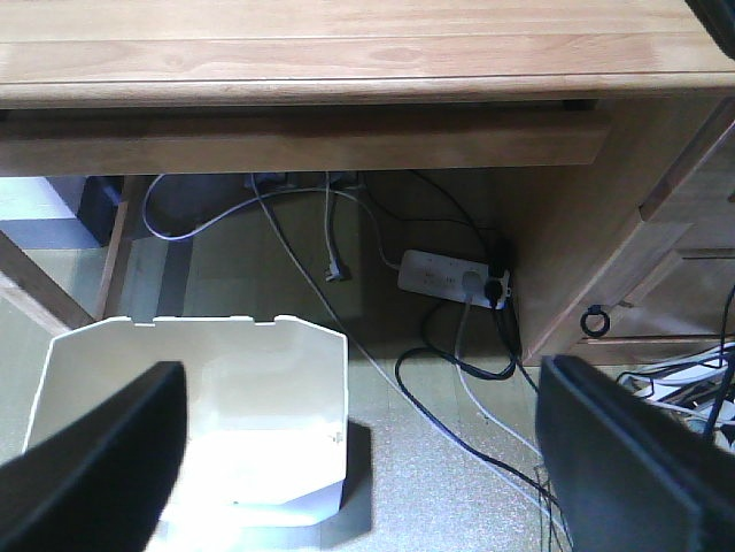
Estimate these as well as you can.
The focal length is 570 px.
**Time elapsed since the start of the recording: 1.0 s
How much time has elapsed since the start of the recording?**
The elapsed time since the start of the recording is 1.0 s.

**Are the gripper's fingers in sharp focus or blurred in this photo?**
The gripper's fingers are blurred.

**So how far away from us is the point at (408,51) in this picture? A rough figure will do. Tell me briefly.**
Around 18 in.

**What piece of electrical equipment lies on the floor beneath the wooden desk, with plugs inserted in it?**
A white power strip

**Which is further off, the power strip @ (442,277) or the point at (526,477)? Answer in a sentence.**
The more distant is the power strip @ (442,277).

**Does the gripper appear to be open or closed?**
The gripper appears to be open.

